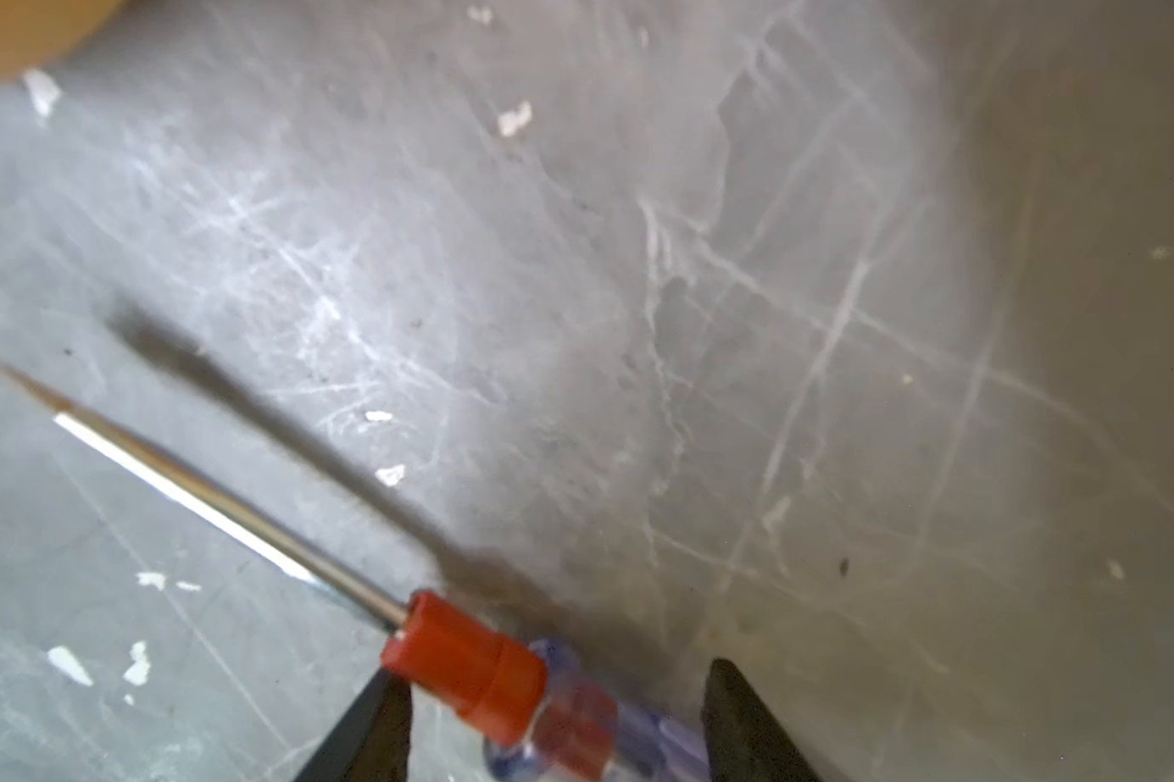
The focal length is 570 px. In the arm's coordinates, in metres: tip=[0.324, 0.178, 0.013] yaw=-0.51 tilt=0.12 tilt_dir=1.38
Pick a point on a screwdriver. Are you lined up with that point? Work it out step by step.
Screwdriver: at (572, 740)
Spot straight below the gripper: (538, 687)
Gap right in the picture: about 0.005 m
Gap up in the picture: about -0.001 m
Picture right, in the arm's axes = (cos(yaw), sin(yaw)) = (cos(-0.51), sin(-0.51)) = (0.873, -0.488)
Picture up, in the arm's axes = (-sin(yaw), cos(yaw)) = (0.488, 0.873)
Move = gap right * picture right + gap up * picture up = 0.005 * (0.873, -0.488) + (-0.001) * (0.488, 0.873) = (0.004, -0.003) m
Goal = tip + move = (0.324, 0.178) + (0.004, -0.003) = (0.328, 0.175) m
Distance to move = sqrt(0.004^2 + (-0.003)^2) = 0.005 m
Lined up (within 0.02 m)? 0.005 < 0.02, so yes
